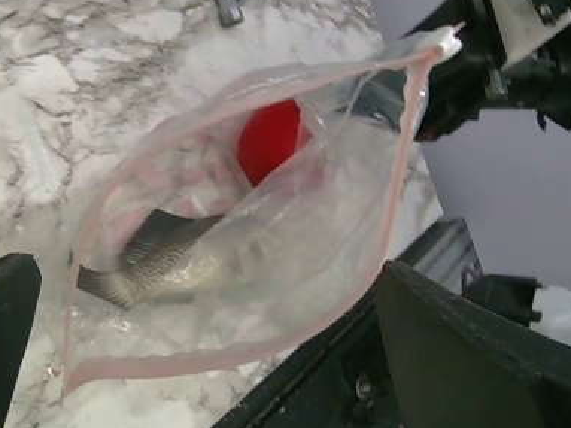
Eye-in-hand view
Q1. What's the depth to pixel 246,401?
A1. Seen from the camera, pixel 246,401 lies at a depth of 44.5 centimeters.

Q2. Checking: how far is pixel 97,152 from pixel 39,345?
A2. The direct distance between pixel 97,152 and pixel 39,345 works out to 13.1 centimeters.

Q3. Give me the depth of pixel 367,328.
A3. The range from the camera to pixel 367,328 is 60.7 centimeters.

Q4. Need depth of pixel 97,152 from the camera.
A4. Pixel 97,152 has a depth from the camera of 37.8 centimeters.

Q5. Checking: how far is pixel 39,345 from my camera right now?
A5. Looking through the camera, pixel 39,345 is about 31.6 centimeters away.

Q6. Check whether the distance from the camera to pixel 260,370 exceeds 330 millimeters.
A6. yes

